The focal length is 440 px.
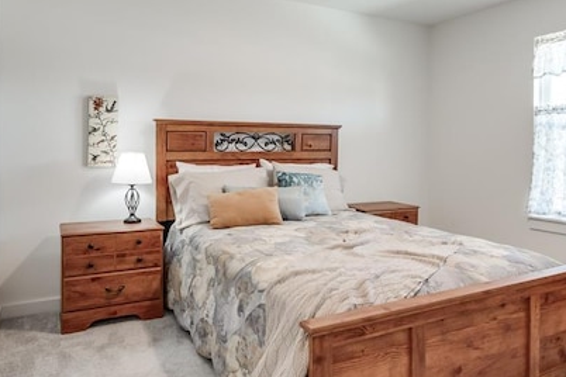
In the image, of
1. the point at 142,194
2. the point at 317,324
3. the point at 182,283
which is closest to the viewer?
the point at 317,324

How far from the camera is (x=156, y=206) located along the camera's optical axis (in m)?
3.55

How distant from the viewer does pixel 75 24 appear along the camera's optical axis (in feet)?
10.5

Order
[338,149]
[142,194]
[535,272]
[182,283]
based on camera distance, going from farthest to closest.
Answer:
[338,149] → [142,194] → [182,283] → [535,272]

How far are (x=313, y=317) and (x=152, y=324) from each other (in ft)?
5.86

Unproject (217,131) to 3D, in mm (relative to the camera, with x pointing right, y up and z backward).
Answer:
(-574, 507, -3768)

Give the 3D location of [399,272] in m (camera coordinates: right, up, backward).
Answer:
(0.52, -0.37, -2.01)

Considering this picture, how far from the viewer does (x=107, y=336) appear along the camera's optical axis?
2869 millimetres

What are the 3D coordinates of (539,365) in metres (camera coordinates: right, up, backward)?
(1.22, -0.83, -2.18)

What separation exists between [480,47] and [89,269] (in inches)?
162

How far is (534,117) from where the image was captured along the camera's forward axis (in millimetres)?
3942

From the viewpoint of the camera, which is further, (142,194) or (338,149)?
(338,149)

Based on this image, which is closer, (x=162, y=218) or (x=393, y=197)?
(x=162, y=218)

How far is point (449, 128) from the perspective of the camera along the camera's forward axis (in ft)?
15.7

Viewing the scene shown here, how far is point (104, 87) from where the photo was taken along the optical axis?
10.9 feet

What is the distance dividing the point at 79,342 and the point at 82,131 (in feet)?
4.97

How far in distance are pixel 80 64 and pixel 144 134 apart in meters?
0.71

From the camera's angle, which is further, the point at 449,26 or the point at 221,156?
the point at 449,26

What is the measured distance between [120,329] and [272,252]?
133 centimetres

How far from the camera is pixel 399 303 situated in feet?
5.71

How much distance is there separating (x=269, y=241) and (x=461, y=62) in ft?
10.7

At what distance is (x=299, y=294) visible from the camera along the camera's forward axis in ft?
5.90

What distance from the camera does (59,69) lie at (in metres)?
3.18
